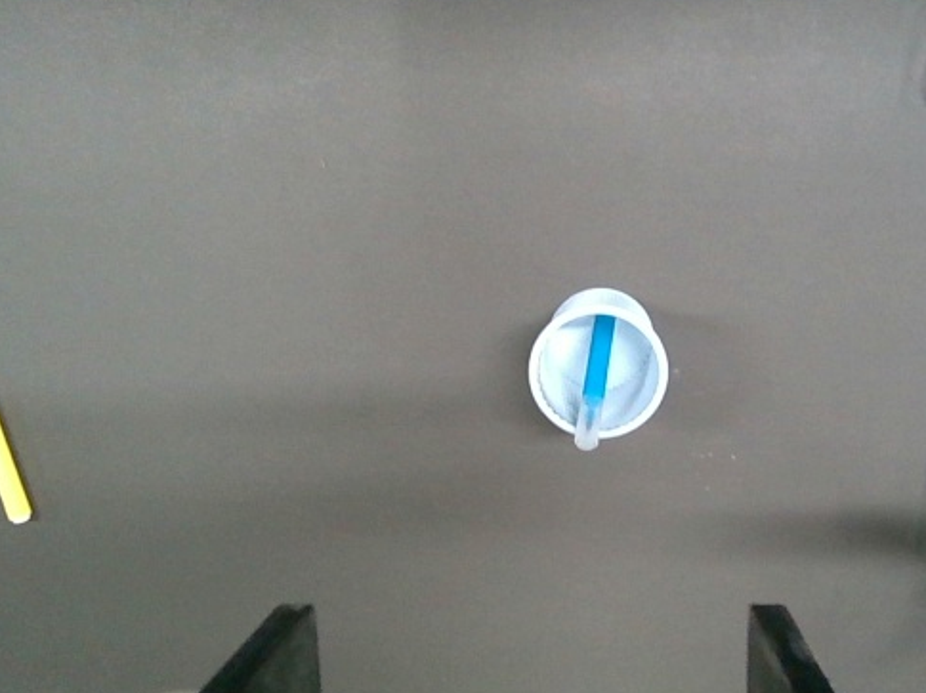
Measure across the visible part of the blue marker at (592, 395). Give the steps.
Physical size ≈ 9.5 cm
Opposite edges: (585, 450), (604, 315)
Size in the image = √((604 − 585)² + (450 − 315)²) = 136 px
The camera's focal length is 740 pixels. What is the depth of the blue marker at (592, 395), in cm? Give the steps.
Depth = focal length × physical size ÷ size in the image = 740 × 9.5 ÷ 136 = 51.7 cm
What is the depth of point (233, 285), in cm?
57.3
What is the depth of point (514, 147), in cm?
53.9
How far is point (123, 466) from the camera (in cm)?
61.7
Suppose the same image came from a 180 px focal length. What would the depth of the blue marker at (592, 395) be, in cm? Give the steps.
Depth = focal length × physical size ÷ size in the image = 180 × 9.5 ÷ 136 = 12.6 cm
